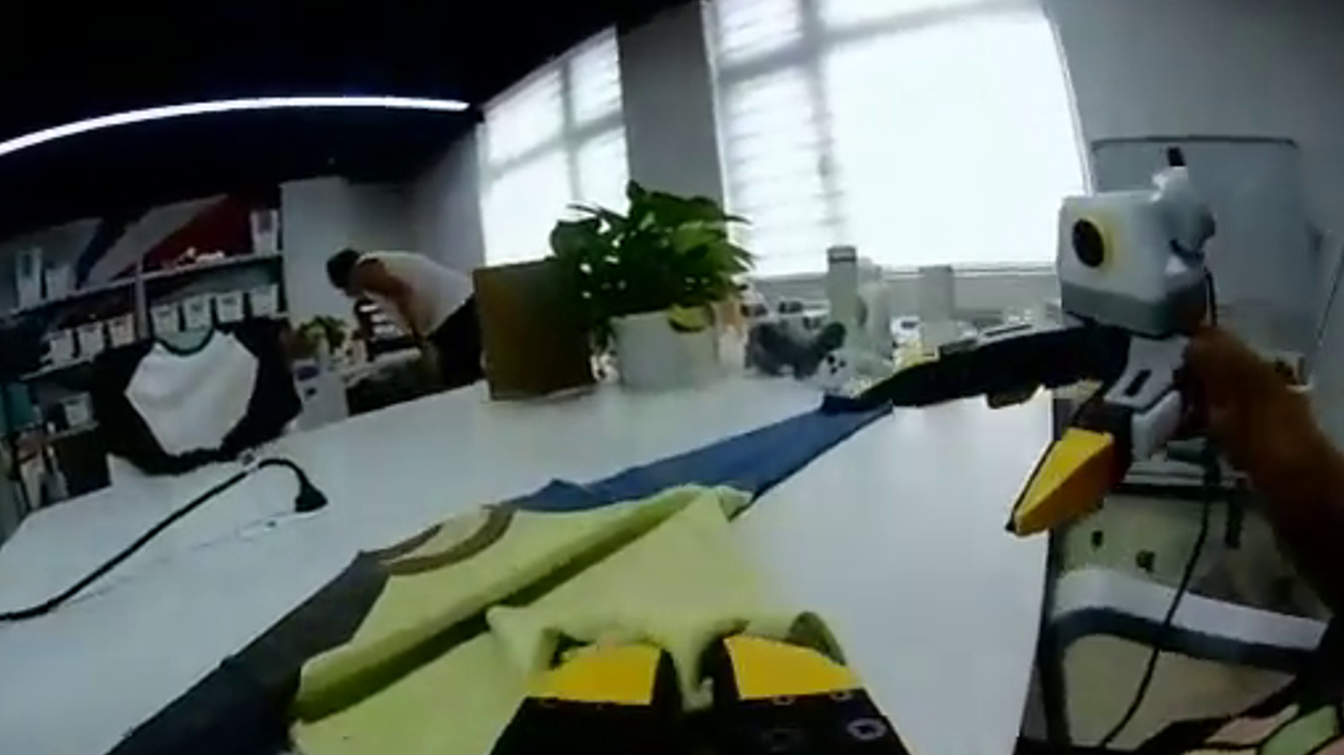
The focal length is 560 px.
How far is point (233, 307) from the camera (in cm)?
338.9
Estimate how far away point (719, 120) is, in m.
2.628
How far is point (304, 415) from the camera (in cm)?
226.8
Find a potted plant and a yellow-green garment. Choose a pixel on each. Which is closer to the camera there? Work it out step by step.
Potted plant: pixel (648, 273), depth ≈ 94.2 cm
Yellow-green garment: pixel (656, 568), depth ≈ 29.4 cm
Depths: 29.4 < 94.2
Answer: yellow-green garment
